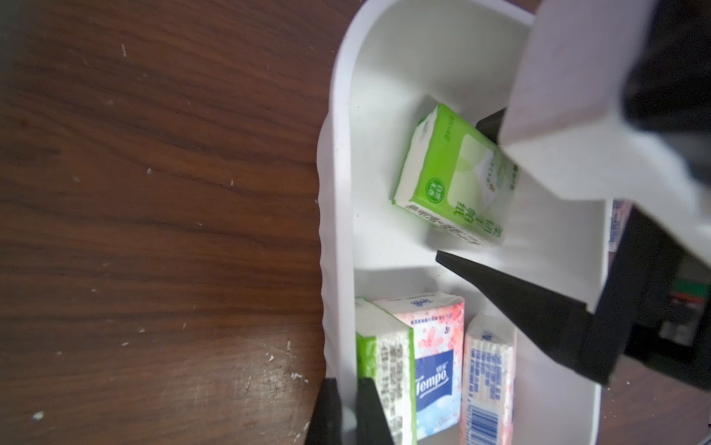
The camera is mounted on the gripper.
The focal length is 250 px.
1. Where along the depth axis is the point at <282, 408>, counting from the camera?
13.9 cm
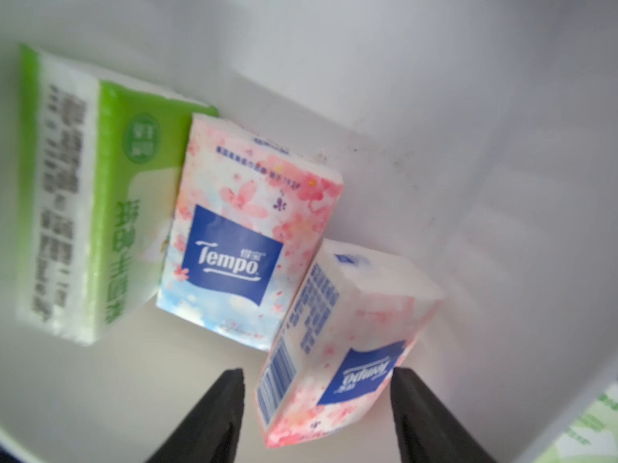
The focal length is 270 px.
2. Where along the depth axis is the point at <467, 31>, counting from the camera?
10.1 cm
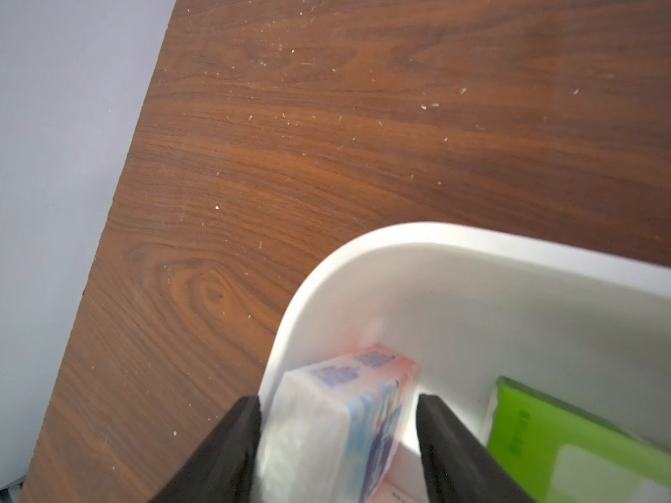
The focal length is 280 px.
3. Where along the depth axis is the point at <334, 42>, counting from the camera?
19.8 cm
